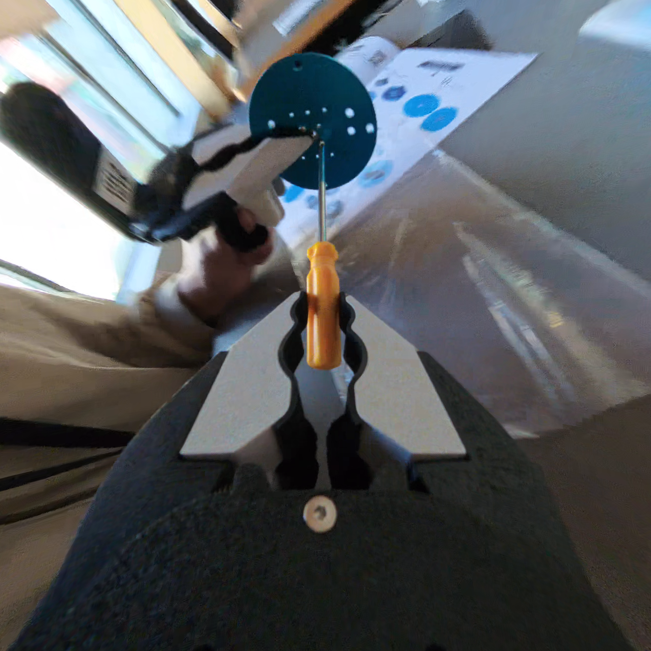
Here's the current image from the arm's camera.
- Which of these is closer to the viewer: pixel column 117, row 8 or pixel column 648, row 19?
- pixel column 648, row 19
- Has pixel column 4, row 339 got more than 1.2 ft of space between it and the camera? (yes/no)
- no
- If I drew a straight line from pixel column 103, row 293 to pixel column 650, row 174, how long would it be?
- 8.1 ft
- How far does pixel column 169, row 254 lie from the point of view of this shot?
- 7.1 ft
- How much distance separates the camera from pixel column 135, row 173?
- 9.0 ft
- How do pixel column 103, row 293 and pixel column 650, row 174 compare, which is closer to the camera?
- pixel column 650, row 174
